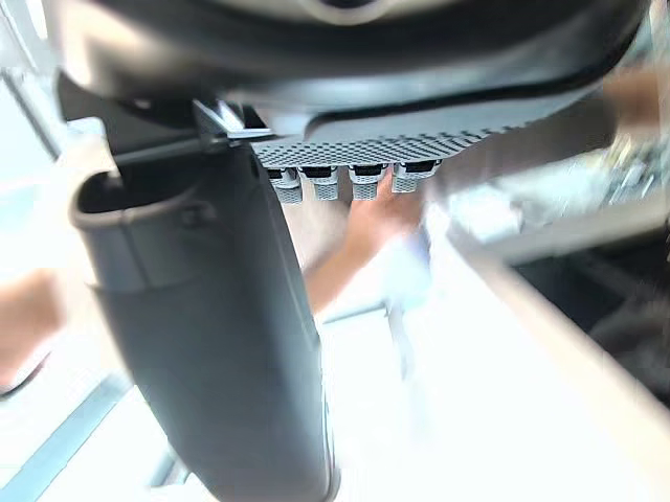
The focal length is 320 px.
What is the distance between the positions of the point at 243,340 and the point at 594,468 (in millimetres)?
295

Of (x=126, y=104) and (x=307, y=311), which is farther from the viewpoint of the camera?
(x=307, y=311)

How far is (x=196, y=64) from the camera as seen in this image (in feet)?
0.144

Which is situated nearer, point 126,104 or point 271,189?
point 126,104

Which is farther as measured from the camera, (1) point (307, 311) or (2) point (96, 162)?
(2) point (96, 162)

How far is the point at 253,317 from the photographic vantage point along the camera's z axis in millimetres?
57

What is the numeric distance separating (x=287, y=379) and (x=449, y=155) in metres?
0.069

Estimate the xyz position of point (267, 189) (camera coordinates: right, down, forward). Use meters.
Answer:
(-0.015, -0.013, 0.064)

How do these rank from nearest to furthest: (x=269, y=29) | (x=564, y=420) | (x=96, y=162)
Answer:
(x=269, y=29) → (x=564, y=420) → (x=96, y=162)

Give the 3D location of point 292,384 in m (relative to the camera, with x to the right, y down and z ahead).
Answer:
(-0.010, 0.027, 0.066)

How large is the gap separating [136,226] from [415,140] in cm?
5.6

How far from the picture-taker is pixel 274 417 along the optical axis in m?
0.065

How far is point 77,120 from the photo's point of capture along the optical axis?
0.163ft

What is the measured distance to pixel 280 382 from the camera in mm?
64

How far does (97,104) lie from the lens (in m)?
0.050

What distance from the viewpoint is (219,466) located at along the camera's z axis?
6.7 centimetres

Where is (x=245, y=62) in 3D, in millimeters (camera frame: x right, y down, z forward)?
(-13, -27, 44)

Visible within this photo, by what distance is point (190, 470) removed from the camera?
0.217 feet

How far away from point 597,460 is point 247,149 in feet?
0.965

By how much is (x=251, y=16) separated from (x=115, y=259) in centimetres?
3.9

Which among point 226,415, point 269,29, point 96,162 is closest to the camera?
point 269,29

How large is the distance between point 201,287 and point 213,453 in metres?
0.039

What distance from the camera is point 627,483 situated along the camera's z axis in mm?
175
